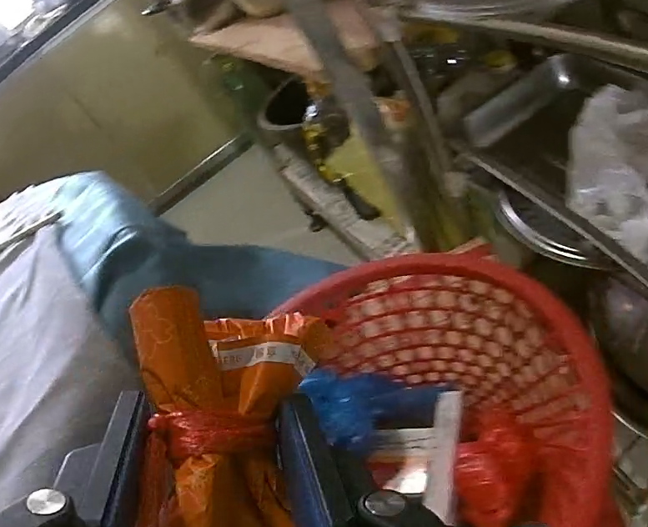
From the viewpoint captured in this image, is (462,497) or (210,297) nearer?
(462,497)

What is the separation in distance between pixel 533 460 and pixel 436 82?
579 millimetres

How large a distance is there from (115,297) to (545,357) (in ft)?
0.951

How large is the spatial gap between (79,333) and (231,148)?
59.52 inches

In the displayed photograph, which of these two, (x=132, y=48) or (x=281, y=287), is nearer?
(x=281, y=287)

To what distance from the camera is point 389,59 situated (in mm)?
437

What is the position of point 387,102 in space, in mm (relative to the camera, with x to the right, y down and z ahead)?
(67, -157, 490)

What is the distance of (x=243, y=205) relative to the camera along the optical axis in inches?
61.01

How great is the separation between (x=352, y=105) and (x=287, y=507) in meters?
0.431

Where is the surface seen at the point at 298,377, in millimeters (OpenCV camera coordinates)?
(-6, 27, 121)

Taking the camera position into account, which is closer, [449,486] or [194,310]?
[194,310]

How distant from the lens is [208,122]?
1.663m

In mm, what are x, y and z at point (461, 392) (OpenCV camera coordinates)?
(98, 87, 340)

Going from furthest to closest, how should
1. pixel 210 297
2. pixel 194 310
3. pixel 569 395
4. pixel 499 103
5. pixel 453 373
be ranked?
1. pixel 499 103
2. pixel 210 297
3. pixel 453 373
4. pixel 569 395
5. pixel 194 310

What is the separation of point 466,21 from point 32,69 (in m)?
1.486

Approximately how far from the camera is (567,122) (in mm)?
471

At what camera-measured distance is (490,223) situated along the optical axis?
0.536m

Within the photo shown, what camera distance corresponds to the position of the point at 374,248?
870mm

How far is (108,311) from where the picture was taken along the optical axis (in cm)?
33.5

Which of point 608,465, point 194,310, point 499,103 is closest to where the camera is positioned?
point 194,310

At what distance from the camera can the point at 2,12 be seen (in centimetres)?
165.5

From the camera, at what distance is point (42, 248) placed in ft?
1.436

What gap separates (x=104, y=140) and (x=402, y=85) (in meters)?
1.354
